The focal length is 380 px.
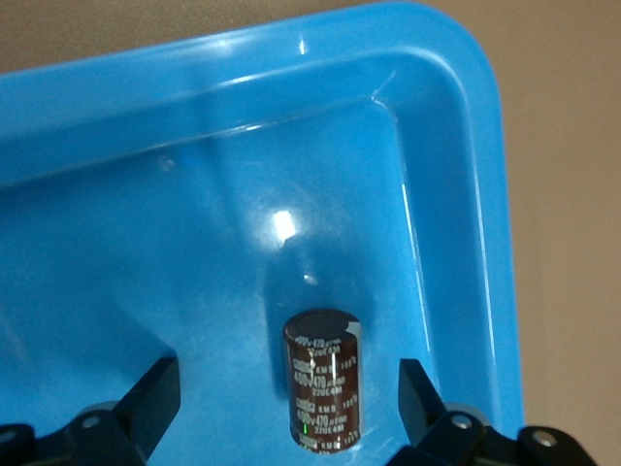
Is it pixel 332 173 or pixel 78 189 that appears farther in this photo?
pixel 332 173

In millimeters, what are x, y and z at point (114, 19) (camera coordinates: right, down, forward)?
(-62, -68, 117)

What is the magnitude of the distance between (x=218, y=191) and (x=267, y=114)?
3.2cm

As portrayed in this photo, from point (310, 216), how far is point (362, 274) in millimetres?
34

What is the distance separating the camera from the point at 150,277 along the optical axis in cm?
13.6

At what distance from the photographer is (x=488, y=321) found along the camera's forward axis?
143 mm

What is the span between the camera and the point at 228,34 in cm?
9.8

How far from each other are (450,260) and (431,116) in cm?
5.6

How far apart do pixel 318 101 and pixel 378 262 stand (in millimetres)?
69

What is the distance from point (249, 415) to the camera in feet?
0.52

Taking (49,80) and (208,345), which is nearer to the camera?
(49,80)

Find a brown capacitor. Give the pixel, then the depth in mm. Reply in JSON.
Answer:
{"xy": [321, 381], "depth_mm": 131}

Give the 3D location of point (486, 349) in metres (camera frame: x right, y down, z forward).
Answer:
(0.068, 0.044, 0.147)

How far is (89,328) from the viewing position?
0.440 ft

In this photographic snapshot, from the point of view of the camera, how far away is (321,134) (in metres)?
0.14

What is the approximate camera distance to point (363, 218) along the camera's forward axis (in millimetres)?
152

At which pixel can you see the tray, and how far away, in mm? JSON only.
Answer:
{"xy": [490, 194], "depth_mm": 129}

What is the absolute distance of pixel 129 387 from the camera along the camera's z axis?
14.3 centimetres

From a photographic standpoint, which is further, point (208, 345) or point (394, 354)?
point (394, 354)
